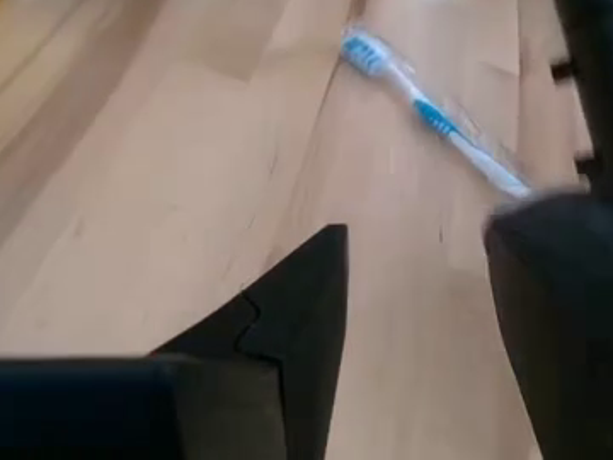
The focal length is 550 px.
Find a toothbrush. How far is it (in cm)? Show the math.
Location: (365, 51)
Endpoints: (345, 34), (529, 189)
Apparent size = sqrt((529 - 345)^2 + (189 - 34)^2) = 241 px
Real size ≈ 16.0 cm
Distance from the camera = focal length * real size / apparent size = 550 * 16.0 / 241 = 36.5 cm
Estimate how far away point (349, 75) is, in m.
0.370
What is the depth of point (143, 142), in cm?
29.1
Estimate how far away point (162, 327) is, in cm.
23.5
